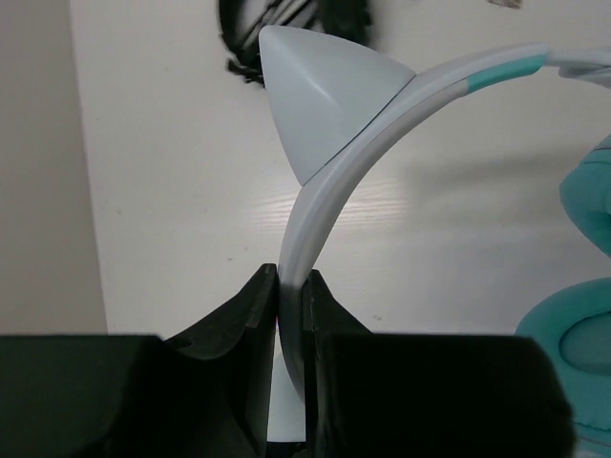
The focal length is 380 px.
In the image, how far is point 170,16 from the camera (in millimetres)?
472

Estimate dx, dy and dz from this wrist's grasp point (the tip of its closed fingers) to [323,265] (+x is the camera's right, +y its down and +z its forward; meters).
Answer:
(0.026, 0.021, 0.275)

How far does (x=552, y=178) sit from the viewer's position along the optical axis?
0.348 m

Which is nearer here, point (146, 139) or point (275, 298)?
point (275, 298)

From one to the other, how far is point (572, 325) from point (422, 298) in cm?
22.1

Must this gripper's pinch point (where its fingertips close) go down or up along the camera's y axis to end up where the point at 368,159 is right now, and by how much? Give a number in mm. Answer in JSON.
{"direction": "up", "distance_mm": 38}

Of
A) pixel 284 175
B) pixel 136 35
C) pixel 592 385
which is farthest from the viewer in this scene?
pixel 136 35

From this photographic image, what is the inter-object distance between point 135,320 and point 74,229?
14.7 centimetres

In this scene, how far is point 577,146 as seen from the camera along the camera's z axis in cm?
34.0

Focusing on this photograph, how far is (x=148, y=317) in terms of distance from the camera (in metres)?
0.506

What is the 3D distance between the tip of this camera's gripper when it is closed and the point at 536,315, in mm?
125

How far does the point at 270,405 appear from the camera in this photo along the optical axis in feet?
1.518

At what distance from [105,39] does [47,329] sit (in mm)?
388

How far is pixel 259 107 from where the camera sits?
0.439 m

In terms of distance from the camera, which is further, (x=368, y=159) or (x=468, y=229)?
(x=468, y=229)

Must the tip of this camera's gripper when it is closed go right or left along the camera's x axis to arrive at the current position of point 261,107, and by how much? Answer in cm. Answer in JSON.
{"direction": "left", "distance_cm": 4.6}

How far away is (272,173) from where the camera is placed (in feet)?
1.436

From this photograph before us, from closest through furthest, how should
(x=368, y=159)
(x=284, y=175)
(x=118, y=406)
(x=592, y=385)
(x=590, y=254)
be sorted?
(x=118, y=406) < (x=368, y=159) < (x=592, y=385) < (x=590, y=254) < (x=284, y=175)

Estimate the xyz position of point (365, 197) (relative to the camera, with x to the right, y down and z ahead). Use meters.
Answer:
(0.064, -0.038, 0.405)

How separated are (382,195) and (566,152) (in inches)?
6.81

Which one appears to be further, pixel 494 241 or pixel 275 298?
pixel 494 241

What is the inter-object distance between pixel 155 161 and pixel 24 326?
0.247 meters

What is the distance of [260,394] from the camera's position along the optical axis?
9.6 centimetres

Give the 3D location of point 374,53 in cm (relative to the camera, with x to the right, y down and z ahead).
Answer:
(2.2, -5.7, 11.9)

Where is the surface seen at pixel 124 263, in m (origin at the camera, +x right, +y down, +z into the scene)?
(-0.249, 0.043, 0.514)

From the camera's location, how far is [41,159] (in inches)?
18.43

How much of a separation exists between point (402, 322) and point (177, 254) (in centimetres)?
29.1
